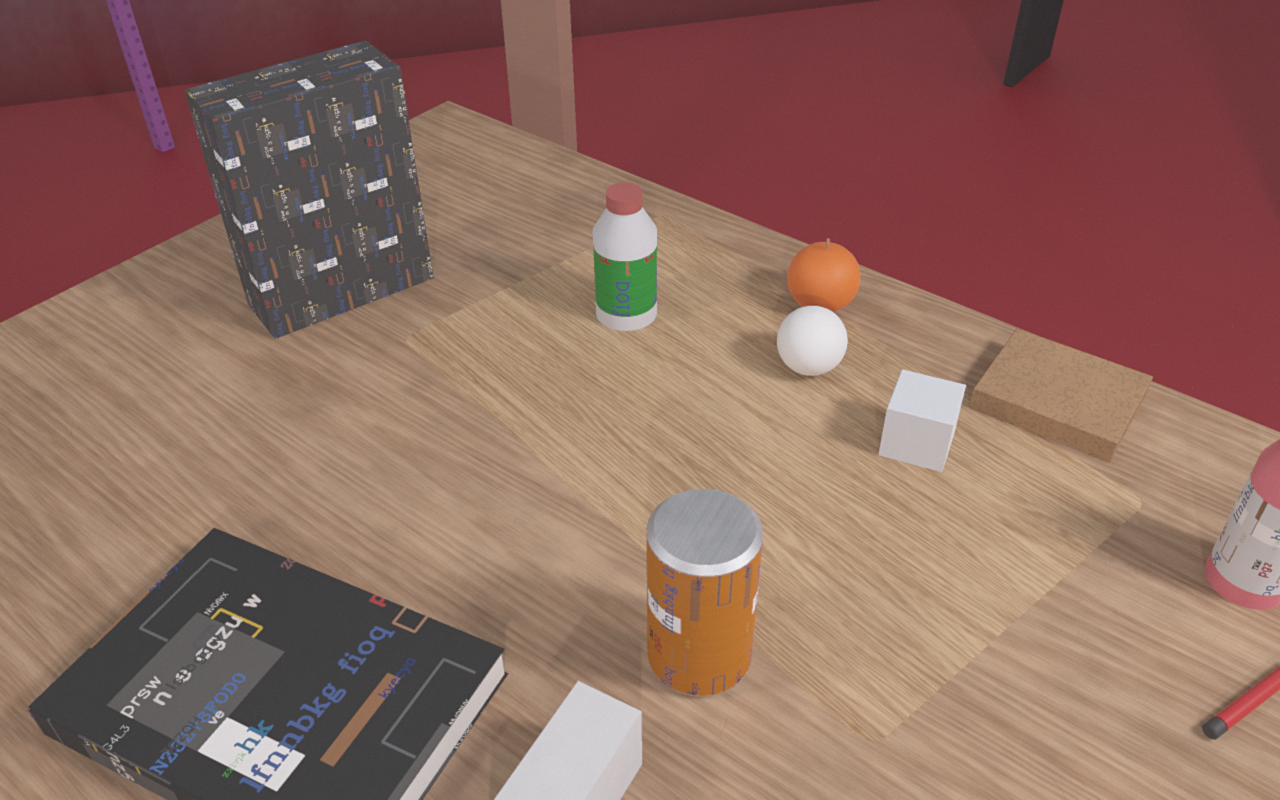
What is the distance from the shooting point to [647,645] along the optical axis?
2.285 ft

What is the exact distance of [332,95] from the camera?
2.853ft

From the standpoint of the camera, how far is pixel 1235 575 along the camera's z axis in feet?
2.380

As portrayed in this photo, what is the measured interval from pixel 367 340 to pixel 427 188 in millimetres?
254

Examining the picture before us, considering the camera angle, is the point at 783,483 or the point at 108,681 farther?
the point at 783,483

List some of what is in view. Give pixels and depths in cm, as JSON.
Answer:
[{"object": "box", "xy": [1061, 394], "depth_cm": 86.4}]

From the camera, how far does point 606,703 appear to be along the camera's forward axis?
62.0 cm

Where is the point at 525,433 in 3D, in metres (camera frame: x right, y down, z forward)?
(-0.089, 0.026, 0.867)

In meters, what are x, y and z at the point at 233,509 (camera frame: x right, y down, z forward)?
(-0.295, 0.080, 0.809)

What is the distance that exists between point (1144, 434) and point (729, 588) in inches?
16.76

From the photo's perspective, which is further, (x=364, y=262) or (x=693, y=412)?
(x=364, y=262)

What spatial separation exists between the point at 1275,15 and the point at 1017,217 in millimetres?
1749

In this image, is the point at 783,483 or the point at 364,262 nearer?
the point at 783,483

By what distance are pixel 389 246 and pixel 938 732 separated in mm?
606

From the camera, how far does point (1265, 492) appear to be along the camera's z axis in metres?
0.684

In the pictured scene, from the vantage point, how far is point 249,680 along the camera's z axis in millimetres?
666

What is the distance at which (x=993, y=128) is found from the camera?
10.490 ft

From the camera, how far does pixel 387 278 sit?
0.995 meters
